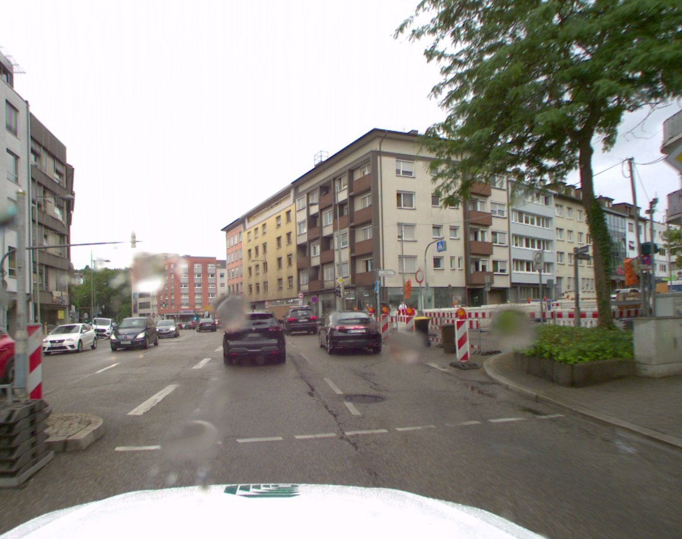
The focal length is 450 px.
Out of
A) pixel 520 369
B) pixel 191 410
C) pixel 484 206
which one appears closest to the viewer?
pixel 191 410

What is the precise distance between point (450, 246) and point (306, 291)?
16.5 meters

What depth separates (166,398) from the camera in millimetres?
7677

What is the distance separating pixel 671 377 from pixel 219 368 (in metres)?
9.44

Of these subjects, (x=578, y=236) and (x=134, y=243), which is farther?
(x=578, y=236)

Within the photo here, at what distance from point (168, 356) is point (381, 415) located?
11498 mm

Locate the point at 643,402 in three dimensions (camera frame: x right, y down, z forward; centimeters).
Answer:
(425, 193, 736)

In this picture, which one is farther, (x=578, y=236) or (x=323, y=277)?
(x=578, y=236)

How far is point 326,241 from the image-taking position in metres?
50.7

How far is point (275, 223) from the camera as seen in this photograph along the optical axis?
6167 centimetres

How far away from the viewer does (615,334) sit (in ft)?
33.4

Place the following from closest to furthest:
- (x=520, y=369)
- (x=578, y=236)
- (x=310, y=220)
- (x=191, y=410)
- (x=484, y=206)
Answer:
(x=191, y=410), (x=520, y=369), (x=484, y=206), (x=310, y=220), (x=578, y=236)

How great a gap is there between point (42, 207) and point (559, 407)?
26.4ft

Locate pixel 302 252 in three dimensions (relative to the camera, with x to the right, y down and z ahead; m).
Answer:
(-5.05, -2.01, 55.71)

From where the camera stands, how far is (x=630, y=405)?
23.8 feet

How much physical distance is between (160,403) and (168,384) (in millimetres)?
2080

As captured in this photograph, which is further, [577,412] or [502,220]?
[502,220]

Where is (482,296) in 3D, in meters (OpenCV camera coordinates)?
(13.35, 2.78, 48.20)

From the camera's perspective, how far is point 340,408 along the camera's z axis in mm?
7061

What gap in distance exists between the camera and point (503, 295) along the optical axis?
51.7 m

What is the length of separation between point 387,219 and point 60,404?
126 feet

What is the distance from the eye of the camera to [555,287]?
59.2 metres

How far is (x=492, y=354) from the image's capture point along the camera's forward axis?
14180mm
